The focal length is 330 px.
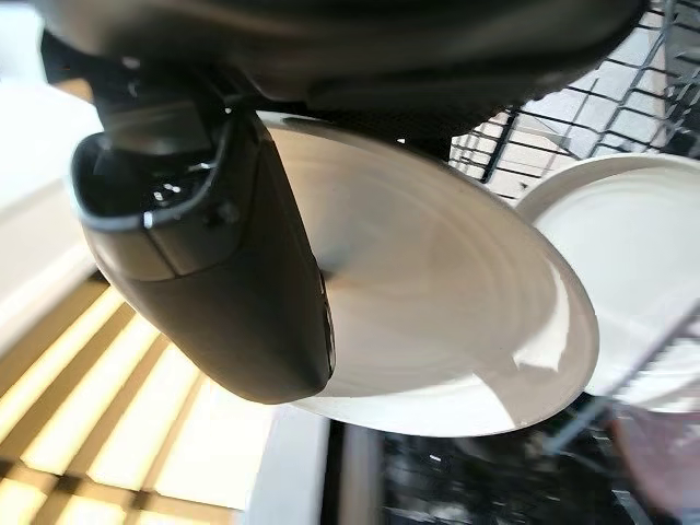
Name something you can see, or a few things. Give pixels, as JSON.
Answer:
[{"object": "held plate", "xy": [438, 294]}]

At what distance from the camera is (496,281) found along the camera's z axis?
0.122m

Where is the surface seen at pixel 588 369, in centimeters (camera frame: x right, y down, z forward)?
(8.5, 3.4, 11.7)

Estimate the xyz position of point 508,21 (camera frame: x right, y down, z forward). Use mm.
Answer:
(21, -33, 44)

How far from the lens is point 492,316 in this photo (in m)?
0.140

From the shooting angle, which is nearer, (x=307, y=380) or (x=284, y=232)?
(x=284, y=232)

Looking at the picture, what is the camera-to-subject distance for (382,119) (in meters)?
0.065

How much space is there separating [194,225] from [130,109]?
20 millimetres

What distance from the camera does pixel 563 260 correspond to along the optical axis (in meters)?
0.099

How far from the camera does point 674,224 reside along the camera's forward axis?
0.234 meters

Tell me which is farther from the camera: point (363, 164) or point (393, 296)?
point (393, 296)

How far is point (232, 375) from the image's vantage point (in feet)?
0.270

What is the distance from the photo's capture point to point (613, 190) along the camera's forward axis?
253 mm

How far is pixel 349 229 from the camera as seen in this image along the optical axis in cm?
11.4

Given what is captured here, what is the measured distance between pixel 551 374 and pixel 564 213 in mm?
204

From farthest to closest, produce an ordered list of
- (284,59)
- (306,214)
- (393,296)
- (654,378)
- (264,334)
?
(654,378) > (393,296) > (306,214) > (264,334) > (284,59)

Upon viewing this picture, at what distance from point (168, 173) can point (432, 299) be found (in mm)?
115

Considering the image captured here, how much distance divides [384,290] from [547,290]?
6.1 centimetres
